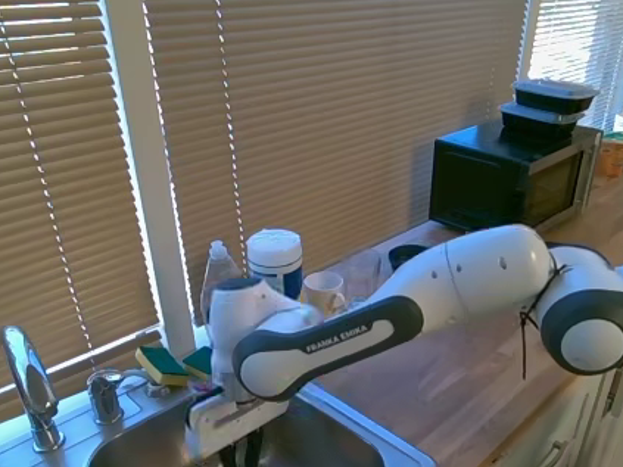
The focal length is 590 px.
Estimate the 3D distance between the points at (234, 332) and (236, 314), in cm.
2.7
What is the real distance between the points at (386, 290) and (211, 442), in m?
0.363
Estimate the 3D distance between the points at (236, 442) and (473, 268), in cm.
47.1
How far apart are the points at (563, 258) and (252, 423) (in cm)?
52.7
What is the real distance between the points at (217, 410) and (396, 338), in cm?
31.1
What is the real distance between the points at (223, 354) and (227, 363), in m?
0.015
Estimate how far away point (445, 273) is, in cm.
73.2
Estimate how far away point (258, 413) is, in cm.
95.3
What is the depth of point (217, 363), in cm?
88.1
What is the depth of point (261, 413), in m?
0.959
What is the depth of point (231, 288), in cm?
84.7
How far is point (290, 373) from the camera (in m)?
0.754
